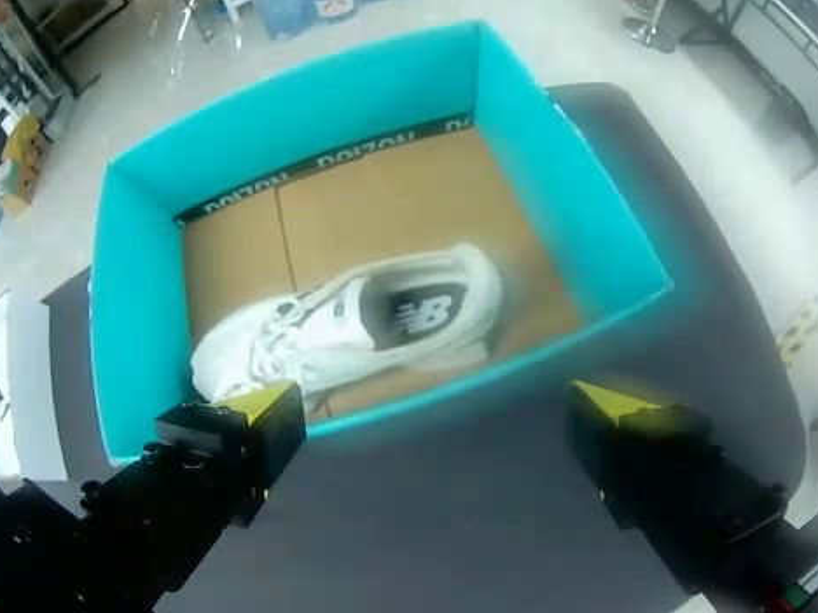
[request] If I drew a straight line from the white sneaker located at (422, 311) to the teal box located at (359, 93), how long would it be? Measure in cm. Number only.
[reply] 21.6
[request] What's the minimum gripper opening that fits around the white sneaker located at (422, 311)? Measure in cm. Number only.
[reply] 7.6
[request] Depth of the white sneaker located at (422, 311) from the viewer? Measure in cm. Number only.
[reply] 29.7
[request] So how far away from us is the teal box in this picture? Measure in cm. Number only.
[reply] 33.1
